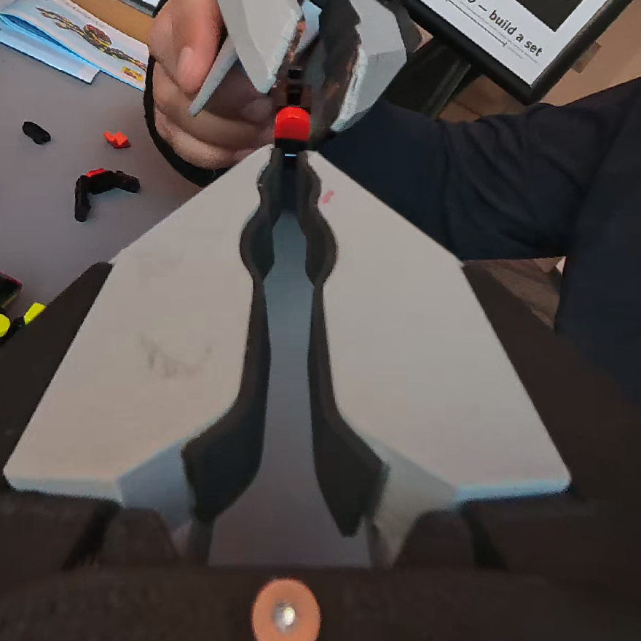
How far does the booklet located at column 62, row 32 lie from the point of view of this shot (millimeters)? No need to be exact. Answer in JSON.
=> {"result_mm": 383}
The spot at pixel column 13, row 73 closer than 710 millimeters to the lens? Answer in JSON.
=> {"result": true}
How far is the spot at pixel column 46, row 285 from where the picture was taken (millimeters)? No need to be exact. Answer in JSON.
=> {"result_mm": 227}
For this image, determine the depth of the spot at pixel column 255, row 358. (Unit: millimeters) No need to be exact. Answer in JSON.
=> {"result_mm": 82}
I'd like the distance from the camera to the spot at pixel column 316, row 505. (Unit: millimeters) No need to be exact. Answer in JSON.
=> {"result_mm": 230}
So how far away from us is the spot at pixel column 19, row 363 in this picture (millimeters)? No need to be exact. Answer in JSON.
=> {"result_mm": 79}
